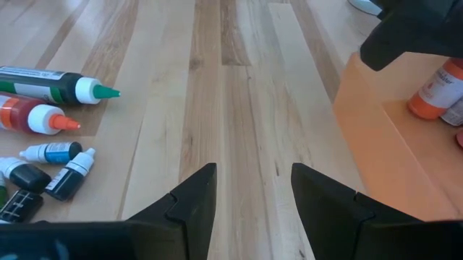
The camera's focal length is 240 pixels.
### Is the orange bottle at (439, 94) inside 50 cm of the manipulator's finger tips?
yes

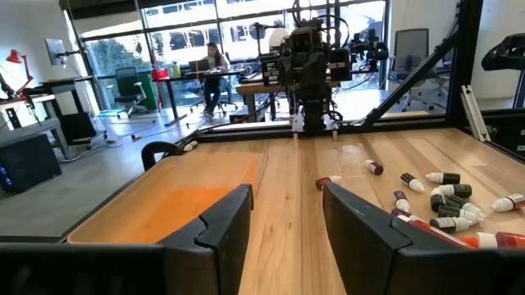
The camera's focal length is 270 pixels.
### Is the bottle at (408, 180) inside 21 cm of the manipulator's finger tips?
no

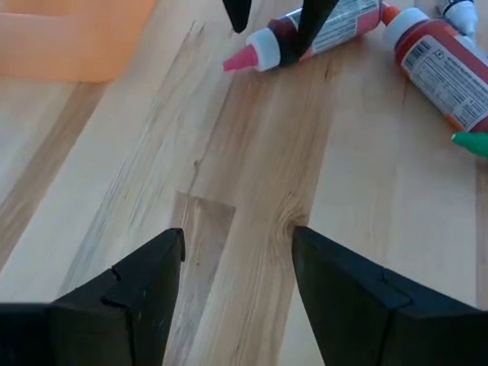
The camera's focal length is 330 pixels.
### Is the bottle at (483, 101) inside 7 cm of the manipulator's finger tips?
no

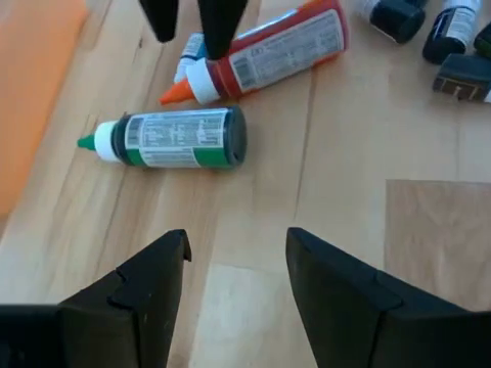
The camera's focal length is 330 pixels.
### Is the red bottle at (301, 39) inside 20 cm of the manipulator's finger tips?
yes

